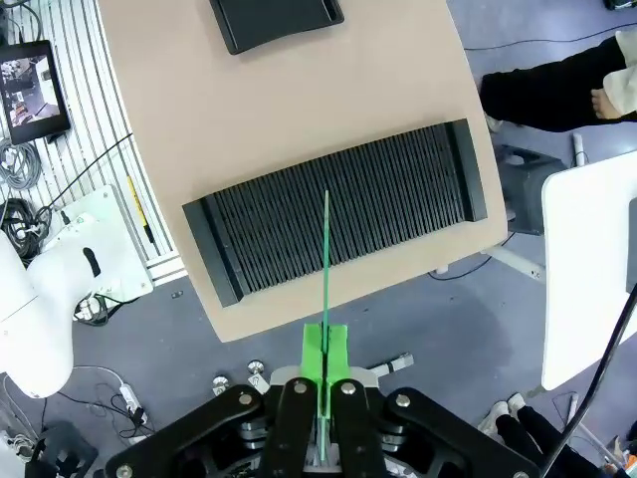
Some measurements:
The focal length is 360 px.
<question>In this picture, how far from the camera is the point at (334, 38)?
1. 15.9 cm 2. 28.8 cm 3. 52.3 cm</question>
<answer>3</answer>
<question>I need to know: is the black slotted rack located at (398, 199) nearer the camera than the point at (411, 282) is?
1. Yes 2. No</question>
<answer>1</answer>
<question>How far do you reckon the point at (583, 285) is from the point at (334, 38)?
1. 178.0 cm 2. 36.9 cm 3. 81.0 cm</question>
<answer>3</answer>
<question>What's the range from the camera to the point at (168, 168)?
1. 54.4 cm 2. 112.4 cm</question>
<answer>1</answer>
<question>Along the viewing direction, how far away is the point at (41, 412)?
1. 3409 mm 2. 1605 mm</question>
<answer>2</answer>
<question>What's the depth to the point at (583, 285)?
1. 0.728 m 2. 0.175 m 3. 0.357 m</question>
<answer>1</answer>
